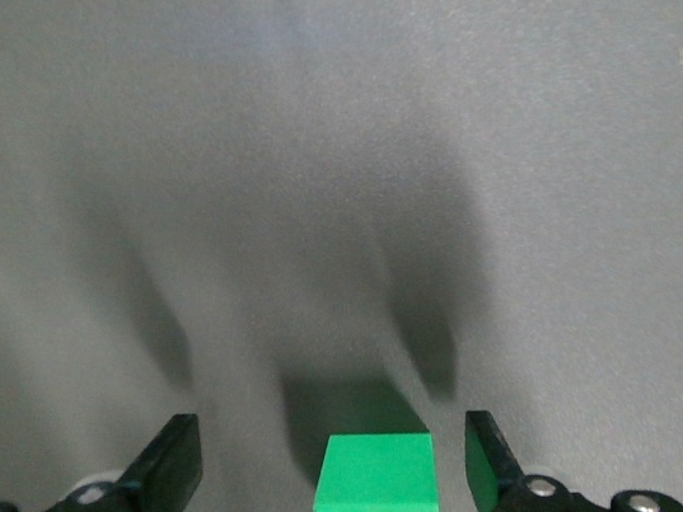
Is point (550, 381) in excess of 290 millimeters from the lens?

No.

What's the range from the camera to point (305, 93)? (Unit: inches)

5.7

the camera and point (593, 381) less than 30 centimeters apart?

Yes.

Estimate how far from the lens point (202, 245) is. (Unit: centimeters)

15.8

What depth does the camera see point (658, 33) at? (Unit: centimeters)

13.1

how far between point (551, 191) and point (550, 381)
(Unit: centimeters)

6.1

